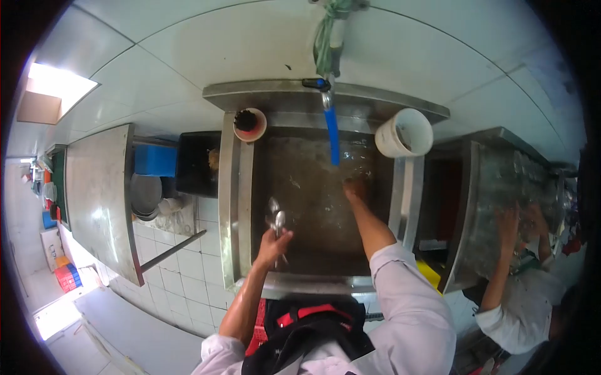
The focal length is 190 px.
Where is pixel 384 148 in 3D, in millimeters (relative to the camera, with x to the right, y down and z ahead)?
(219, -112, 457)

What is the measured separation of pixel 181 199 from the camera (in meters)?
1.12

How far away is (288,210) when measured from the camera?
743mm

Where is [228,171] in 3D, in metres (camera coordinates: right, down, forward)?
(-0.199, -0.055, 0.505)

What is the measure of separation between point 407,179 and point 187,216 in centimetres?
135.7

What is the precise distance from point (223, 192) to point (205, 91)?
0.28 metres

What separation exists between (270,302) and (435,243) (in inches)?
33.25

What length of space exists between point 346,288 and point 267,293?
0.25 metres

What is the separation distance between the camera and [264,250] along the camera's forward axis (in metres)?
0.49

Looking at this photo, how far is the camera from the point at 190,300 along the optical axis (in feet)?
4.68

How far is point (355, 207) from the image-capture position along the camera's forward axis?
0.58m

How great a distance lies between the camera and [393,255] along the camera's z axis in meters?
0.35

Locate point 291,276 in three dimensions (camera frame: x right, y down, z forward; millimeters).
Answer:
(-25, 265, 558)

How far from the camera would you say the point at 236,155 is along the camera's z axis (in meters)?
0.51

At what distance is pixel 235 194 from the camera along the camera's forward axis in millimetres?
520

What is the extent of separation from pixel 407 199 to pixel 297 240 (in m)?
0.45

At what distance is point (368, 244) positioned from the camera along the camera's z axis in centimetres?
46.3

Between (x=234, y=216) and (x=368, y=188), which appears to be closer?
(x=234, y=216)

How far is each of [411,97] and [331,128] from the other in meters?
0.22
